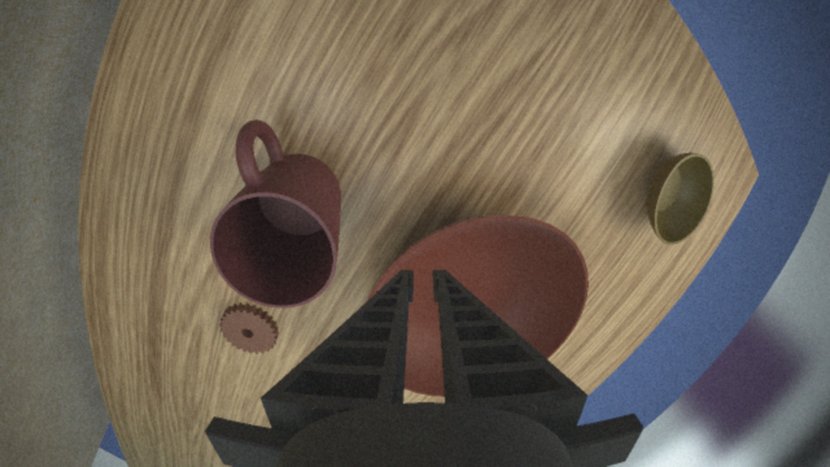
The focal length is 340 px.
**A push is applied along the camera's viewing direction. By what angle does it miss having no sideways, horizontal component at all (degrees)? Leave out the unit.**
29

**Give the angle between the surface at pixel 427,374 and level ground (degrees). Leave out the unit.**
57

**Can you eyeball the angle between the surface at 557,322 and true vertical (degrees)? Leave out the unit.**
30

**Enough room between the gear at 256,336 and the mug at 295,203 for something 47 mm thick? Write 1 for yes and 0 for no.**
1

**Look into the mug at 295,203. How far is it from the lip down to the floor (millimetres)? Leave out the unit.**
81

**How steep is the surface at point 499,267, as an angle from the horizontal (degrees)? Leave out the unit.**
1

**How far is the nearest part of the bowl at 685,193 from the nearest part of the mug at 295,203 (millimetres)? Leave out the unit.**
266

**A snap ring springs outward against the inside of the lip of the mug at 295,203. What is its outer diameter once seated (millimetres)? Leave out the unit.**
66

